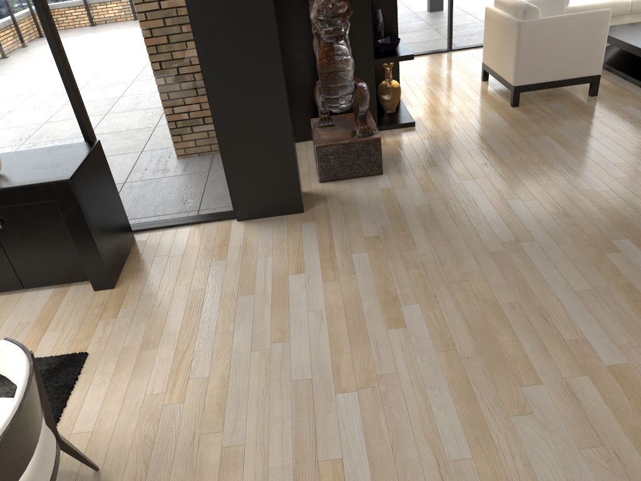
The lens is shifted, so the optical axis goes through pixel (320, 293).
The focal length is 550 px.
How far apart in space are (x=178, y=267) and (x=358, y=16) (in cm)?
266

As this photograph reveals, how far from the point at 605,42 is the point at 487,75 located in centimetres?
126

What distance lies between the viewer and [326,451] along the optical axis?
225 centimetres

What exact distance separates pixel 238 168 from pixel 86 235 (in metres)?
1.10

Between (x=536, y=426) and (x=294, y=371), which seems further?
(x=294, y=371)

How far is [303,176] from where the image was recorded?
451cm

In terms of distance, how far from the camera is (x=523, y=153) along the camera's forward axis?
437cm

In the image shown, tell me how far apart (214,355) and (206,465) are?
2.24 ft

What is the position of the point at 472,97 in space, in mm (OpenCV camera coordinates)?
(1553, -1997, 5630)

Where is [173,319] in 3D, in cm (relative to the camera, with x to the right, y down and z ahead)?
(-83, 14, 312)

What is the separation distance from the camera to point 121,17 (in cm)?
329

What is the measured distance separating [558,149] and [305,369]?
2981 millimetres

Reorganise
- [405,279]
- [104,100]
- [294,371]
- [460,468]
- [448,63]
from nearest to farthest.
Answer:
[460,468] → [294,371] → [405,279] → [104,100] → [448,63]

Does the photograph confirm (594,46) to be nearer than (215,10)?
No

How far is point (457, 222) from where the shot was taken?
3.62 metres

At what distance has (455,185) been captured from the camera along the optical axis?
4057 mm

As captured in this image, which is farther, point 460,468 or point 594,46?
point 594,46

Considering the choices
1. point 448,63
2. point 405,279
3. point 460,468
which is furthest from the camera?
point 448,63

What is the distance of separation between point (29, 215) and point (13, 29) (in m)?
1.13

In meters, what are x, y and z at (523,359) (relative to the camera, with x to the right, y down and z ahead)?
(0.93, 0.30, 2.54)

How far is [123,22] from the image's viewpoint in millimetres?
3305

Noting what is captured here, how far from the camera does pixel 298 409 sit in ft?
8.03

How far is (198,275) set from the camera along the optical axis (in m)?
3.47
